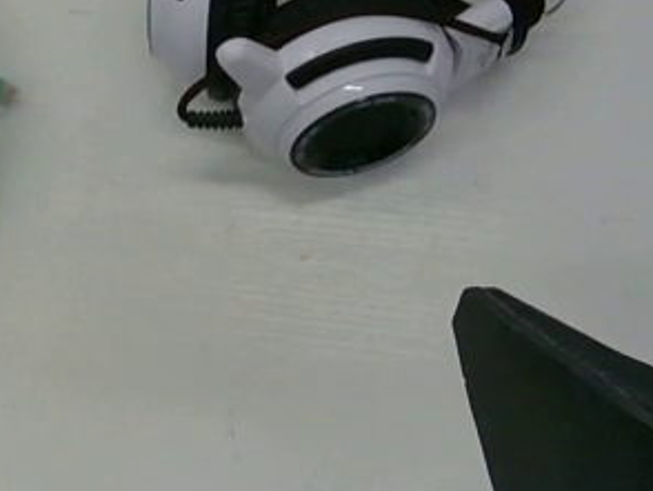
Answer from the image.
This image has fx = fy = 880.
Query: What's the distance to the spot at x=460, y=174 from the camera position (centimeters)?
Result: 43.5 centimeters
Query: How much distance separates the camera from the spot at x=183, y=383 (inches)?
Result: 16.2 inches
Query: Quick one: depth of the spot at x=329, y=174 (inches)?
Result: 16.0 inches
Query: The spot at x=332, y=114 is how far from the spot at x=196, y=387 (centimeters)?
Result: 14.6 centimeters
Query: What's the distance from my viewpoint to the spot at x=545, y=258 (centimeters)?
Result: 42.8 centimeters
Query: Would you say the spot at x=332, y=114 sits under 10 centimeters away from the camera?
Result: Nope
